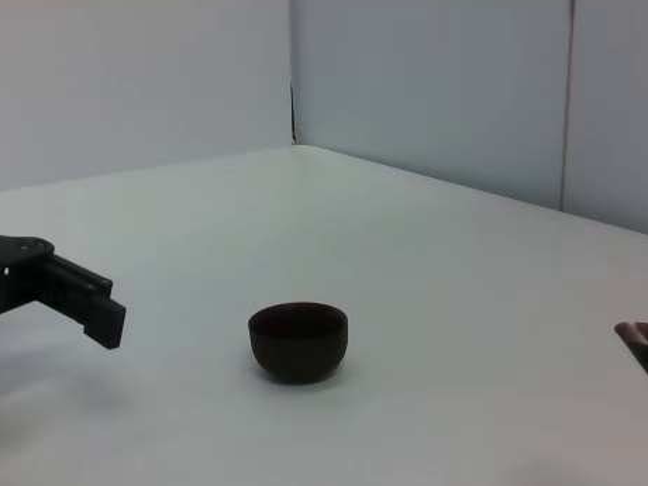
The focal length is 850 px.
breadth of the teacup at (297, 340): 0.05 m.
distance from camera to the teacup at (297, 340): 0.41 m.
